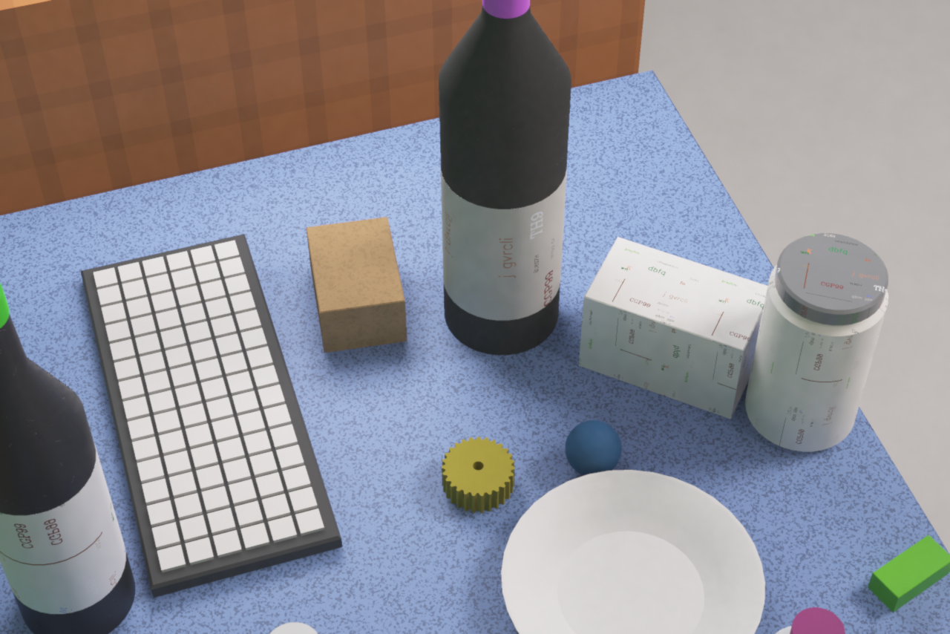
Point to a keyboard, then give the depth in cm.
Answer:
[206,416], 117.8 cm

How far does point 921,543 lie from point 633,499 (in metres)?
0.194

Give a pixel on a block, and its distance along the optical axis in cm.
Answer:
[910, 573], 108.6 cm

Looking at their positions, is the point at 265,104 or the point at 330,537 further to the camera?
the point at 265,104

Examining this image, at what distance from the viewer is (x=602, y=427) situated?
1140mm

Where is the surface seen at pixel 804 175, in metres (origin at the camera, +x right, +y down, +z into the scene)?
(0.499, -0.214, 2.495)

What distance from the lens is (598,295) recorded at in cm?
116.9

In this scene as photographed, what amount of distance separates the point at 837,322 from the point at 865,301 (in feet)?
0.075

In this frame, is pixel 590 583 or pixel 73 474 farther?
pixel 590 583

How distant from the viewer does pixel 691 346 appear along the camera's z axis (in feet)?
3.790

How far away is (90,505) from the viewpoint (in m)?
0.988

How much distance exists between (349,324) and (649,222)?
270mm

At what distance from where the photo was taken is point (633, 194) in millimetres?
1346

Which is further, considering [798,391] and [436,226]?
[436,226]

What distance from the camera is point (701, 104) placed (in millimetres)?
2601

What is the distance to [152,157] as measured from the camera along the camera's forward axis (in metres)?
1.406

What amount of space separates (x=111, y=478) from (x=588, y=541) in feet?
1.111

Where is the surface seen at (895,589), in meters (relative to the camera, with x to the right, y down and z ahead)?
(0.276, 0.179, 1.078)

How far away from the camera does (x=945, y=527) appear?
6.811ft
